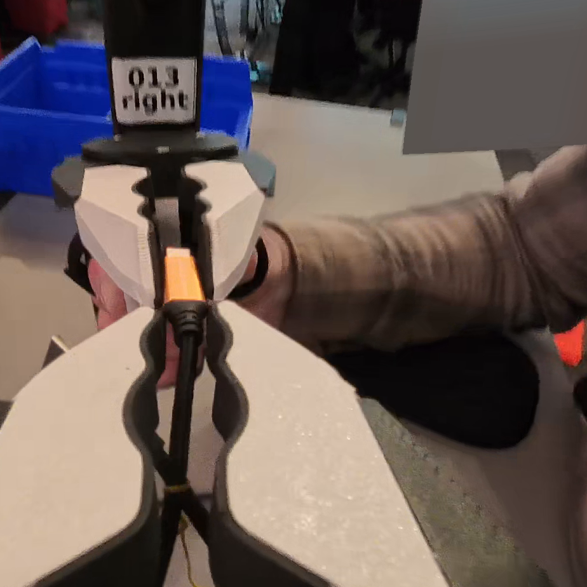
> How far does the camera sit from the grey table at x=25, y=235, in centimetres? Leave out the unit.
50.5
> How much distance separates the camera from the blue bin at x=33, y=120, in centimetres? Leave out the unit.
49.4
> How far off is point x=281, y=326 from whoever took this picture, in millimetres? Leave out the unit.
360
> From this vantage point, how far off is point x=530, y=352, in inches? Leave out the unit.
19.6
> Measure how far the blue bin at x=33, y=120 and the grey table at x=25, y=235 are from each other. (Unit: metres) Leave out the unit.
0.114
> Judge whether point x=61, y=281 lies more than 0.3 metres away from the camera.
Yes
